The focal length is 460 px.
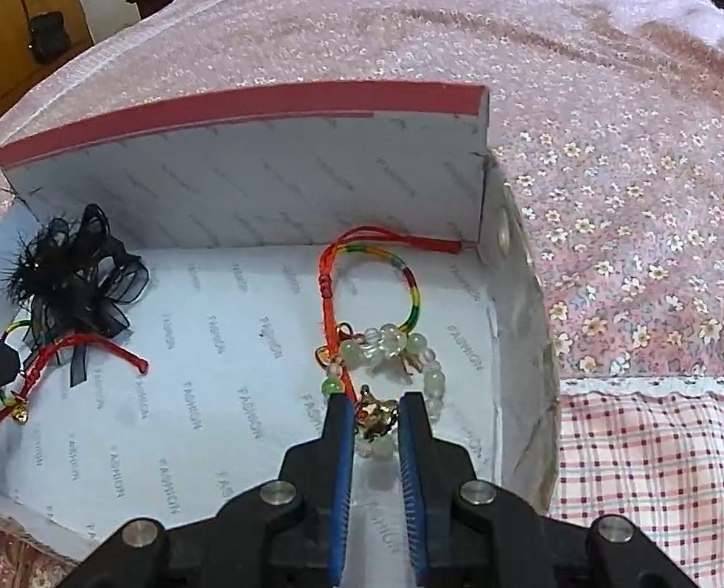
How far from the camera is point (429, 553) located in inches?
2.54

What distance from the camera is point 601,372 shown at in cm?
15.3

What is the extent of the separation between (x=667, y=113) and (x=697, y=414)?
0.263 m

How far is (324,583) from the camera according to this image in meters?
0.062

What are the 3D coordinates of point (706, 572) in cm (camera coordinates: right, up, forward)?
(11.2, -9.1, 9.4)

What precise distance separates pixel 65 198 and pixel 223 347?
141 mm

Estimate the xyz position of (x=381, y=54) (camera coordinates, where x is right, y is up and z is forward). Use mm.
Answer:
(18, 233, 396)

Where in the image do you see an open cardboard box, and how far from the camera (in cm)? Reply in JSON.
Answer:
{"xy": [253, 165], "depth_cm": 18.8}

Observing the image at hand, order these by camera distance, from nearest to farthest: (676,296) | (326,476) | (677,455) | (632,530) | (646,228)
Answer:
(632,530)
(326,476)
(677,455)
(676,296)
(646,228)

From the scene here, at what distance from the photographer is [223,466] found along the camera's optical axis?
15.0cm

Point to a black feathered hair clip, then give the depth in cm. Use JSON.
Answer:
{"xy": [77, 268], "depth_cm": 18.5}

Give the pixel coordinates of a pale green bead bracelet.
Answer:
(401, 349)

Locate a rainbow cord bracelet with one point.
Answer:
(371,268)

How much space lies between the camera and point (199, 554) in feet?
0.210

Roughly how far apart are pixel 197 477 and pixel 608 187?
0.820ft

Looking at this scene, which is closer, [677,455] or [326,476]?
[326,476]

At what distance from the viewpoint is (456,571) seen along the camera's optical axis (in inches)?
2.44

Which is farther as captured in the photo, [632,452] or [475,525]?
[632,452]

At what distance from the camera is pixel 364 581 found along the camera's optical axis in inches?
4.70

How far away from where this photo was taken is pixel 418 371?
16.4 cm

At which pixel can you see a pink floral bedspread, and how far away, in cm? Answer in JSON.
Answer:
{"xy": [666, 150], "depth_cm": 24.2}

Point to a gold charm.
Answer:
[375, 417]

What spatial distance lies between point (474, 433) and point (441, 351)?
0.036 meters
